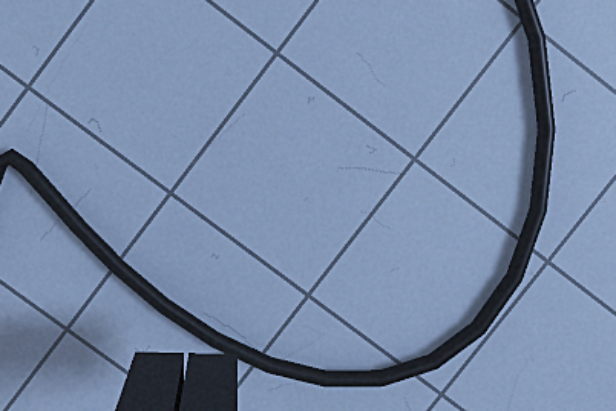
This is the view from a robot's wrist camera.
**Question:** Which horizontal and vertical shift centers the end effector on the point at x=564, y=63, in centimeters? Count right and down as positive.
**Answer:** (8.7, -6.5)

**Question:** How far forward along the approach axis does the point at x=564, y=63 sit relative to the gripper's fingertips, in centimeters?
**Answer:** 3.2

